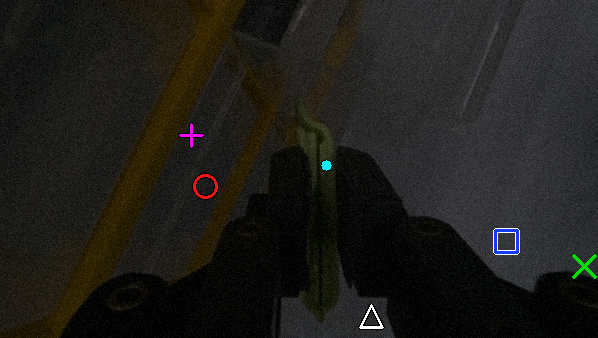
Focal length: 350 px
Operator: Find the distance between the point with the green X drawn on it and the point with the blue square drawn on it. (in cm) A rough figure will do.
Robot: 6cm
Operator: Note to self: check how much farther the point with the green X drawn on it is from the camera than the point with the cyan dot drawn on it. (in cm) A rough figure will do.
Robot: 19cm
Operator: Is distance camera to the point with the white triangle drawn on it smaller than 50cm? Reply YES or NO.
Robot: YES
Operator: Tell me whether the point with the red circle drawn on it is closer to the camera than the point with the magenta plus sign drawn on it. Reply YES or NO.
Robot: NO
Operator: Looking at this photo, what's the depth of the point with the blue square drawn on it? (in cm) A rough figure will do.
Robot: 30cm
